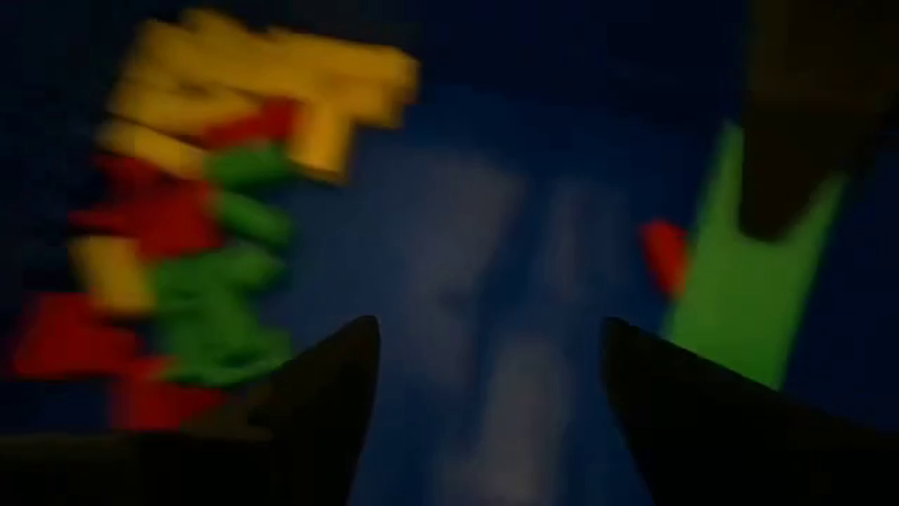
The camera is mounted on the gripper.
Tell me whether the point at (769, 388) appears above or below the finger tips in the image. below
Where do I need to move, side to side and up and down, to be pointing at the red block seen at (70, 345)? left 295 mm, then down 121 mm
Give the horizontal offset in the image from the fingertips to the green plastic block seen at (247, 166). left 182 mm
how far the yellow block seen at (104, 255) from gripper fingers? 374 mm
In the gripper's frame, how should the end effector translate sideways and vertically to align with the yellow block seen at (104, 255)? left 284 mm, then down 64 mm
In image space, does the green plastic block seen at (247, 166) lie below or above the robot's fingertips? above
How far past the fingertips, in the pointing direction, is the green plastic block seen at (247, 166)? 283 mm
